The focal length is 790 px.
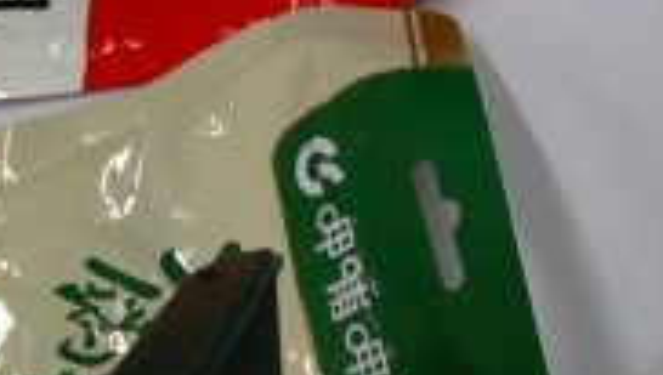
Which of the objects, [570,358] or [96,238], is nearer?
[570,358]

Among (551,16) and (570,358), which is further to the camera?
(551,16)

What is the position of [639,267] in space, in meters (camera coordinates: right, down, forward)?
(0.062, 0.016, 0.152)

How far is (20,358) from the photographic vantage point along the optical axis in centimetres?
16.3

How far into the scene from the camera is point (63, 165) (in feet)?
0.63

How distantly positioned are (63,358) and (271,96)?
67 mm

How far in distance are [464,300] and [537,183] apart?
4.7 cm

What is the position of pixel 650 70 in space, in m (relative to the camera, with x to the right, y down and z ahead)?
(0.070, -0.026, 0.168)

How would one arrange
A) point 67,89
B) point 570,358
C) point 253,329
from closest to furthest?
point 253,329, point 570,358, point 67,89

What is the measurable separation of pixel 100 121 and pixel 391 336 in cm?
9.6

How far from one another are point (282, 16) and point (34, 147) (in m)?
0.07

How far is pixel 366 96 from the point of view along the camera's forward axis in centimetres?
15.4

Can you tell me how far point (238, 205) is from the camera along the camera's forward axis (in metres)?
0.17

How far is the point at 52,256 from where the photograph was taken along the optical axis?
0.570 ft

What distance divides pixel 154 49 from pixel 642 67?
11.5 centimetres

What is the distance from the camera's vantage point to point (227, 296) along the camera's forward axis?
0.09m

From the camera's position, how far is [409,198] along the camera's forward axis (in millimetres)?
140

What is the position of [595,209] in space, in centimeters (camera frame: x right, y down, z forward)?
(5.5, 0.4, 15.9)

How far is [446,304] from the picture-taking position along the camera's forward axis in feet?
0.42

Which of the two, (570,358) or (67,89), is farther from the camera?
(67,89)

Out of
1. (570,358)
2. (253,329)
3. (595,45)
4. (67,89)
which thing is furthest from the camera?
(67,89)

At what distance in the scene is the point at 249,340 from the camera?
0.283 feet

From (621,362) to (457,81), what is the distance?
62 mm
